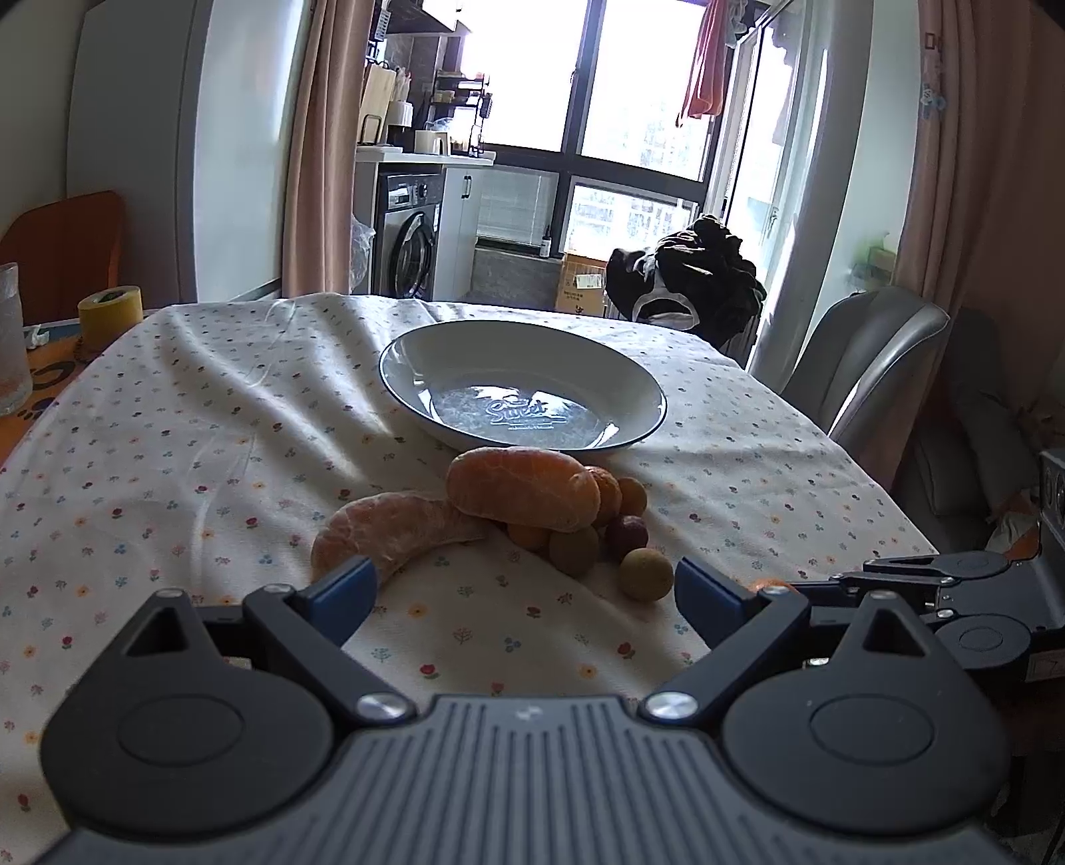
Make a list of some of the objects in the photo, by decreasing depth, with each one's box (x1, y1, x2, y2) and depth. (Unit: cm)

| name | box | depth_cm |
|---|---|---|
| cardboard box | [555, 254, 608, 317] | 248.7 |
| washing machine | [371, 173, 445, 301] | 172.4 |
| black clothes pile | [606, 214, 766, 349] | 120.7 |
| gray chair | [781, 286, 949, 456] | 102.4 |
| white plate | [379, 319, 667, 454] | 38.9 |
| green round fruit | [617, 477, 648, 516] | 28.3 |
| dark red round fruit | [604, 516, 649, 562] | 25.0 |
| green round fruit | [548, 527, 599, 577] | 23.8 |
| orange sausage-shaped food | [446, 447, 600, 532] | 23.3 |
| green round fruit | [618, 548, 674, 603] | 22.9 |
| pale pink sausage | [311, 493, 488, 585] | 22.8 |

